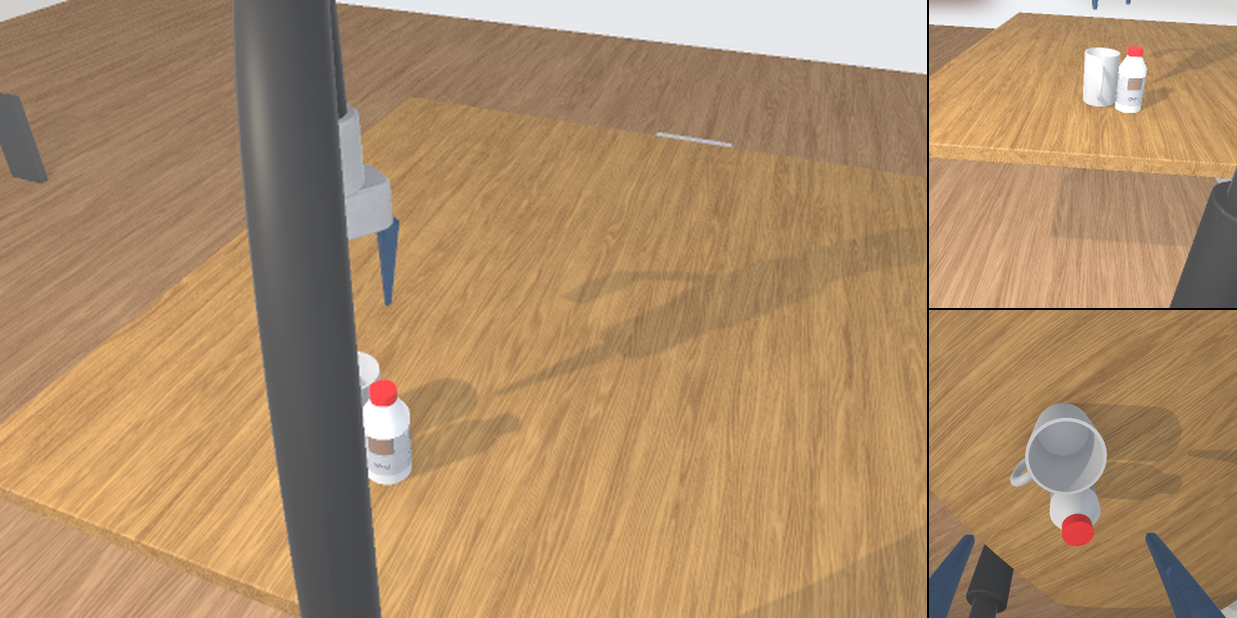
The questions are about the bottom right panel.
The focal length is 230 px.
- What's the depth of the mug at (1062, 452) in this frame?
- About 30.4 centimetres
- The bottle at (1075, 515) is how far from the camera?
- About 21.3 centimetres
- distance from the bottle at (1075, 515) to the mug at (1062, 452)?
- About 11.3 centimetres
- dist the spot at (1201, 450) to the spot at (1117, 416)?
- About 15.1 centimetres
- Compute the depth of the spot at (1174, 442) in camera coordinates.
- About 32.0 centimetres
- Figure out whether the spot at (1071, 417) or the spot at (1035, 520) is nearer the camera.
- The spot at (1071, 417)
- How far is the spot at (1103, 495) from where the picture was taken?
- About 34.0 centimetres
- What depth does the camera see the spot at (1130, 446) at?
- About 31.5 centimetres
